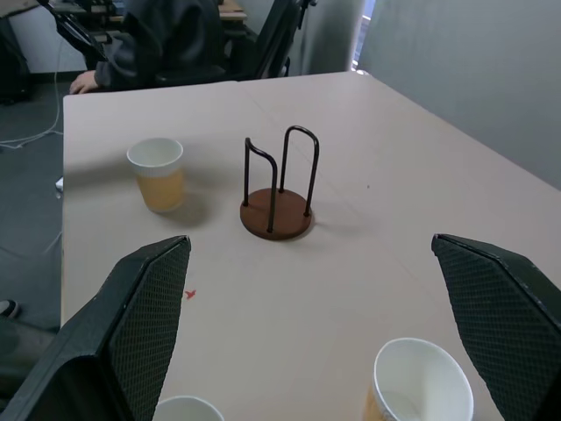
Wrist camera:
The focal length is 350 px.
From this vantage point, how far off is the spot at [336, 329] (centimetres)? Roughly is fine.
Around 36 cm

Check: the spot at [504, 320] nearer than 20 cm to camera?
Yes

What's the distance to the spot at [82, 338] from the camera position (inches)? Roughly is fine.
Around 2 in

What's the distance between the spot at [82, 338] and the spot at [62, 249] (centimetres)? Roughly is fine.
Around 43 cm

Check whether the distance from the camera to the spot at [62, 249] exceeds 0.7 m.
No

